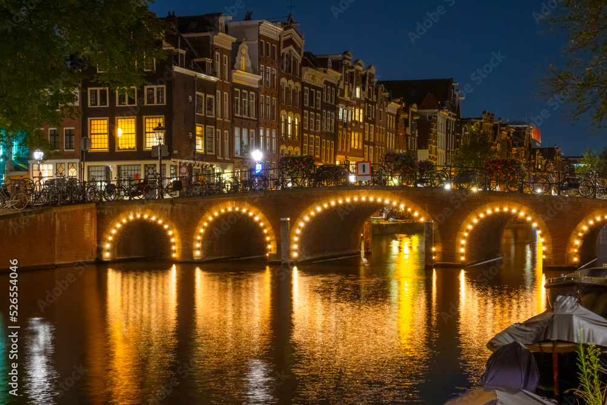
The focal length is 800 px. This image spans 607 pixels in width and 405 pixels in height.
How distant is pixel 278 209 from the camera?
35.4 metres

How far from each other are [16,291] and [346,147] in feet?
145

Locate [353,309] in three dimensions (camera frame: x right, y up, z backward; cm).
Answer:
(143, -305, -2297)

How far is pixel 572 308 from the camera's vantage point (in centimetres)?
1168

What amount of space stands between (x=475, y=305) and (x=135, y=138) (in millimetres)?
28868

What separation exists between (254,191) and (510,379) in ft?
88.5

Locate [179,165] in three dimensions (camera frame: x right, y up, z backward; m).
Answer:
(-7.33, 2.19, -47.47)

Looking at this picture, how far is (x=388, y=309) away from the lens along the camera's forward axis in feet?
74.9

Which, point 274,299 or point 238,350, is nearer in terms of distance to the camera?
point 238,350

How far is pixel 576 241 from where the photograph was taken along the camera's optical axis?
31.5 meters

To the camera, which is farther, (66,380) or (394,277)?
(394,277)

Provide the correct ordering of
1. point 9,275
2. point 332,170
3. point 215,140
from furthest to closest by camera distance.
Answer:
point 215,140 > point 332,170 > point 9,275

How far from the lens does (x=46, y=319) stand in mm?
21312

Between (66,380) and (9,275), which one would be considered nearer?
(66,380)

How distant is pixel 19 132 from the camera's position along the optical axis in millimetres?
27312

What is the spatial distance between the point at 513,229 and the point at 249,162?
31.1m

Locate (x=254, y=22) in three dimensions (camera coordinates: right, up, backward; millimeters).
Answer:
(-3283, 11963, -53375)

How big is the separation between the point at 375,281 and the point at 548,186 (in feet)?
28.0

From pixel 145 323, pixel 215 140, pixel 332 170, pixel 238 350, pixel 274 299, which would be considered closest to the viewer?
pixel 238 350

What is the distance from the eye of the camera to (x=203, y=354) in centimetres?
1658

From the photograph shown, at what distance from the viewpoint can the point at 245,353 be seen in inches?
656

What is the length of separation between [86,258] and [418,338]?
21.7m

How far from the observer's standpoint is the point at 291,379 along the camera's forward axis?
47.4ft
